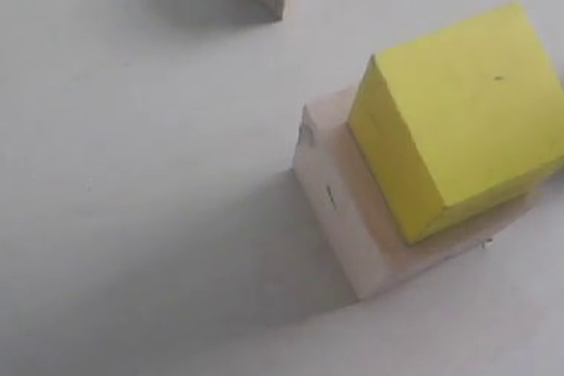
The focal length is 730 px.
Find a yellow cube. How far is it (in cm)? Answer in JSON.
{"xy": [462, 118], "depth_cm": 25.5}
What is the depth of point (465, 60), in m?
0.259
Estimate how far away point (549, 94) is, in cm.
26.3
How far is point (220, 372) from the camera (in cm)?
35.9
